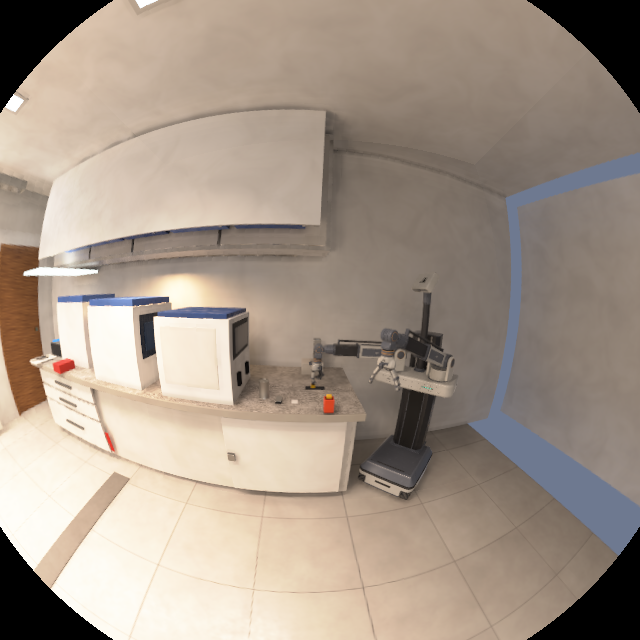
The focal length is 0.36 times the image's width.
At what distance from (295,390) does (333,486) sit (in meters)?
0.790

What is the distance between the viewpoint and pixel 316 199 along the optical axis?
1.301m

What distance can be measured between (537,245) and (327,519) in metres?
3.714

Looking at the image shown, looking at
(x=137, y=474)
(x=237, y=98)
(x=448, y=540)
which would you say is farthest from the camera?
(x=137, y=474)

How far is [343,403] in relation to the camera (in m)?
1.382

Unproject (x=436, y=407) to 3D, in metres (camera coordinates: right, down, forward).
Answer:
(1.328, 0.997, 2.256)

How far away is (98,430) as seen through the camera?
1.184 metres

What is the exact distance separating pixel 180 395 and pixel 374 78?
241.0cm

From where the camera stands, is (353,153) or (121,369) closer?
(121,369)

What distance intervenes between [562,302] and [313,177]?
116.69 inches

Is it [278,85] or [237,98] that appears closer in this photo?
[278,85]

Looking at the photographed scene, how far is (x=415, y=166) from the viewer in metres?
1.905

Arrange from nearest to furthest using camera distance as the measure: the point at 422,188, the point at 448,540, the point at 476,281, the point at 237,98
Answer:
the point at 448,540
the point at 237,98
the point at 422,188
the point at 476,281

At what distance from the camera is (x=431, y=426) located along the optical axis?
228.7 centimetres

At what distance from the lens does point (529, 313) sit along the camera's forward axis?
2.142 m

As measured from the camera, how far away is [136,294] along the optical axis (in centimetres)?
185.7

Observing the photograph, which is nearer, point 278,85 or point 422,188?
point 278,85

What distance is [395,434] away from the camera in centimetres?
175.9

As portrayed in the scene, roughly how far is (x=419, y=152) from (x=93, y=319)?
315.6 centimetres

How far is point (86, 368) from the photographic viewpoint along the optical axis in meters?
1.281

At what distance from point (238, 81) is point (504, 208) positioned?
10.329 ft

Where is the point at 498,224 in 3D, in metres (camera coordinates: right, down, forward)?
(2.194, -1.174, 2.049)

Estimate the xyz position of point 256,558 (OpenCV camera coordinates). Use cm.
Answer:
(-38.2, 143.3, 80.2)
